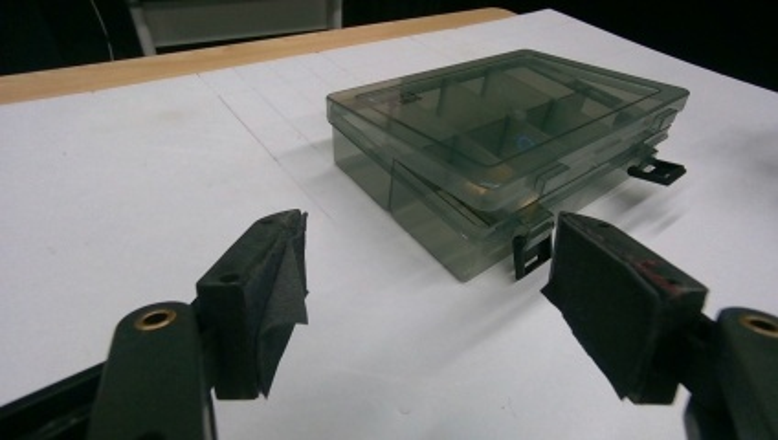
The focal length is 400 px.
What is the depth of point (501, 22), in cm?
54.1
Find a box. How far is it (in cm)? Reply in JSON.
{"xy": [514, 132], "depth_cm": 25.7}
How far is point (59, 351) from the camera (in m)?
0.16
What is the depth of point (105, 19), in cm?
130.7
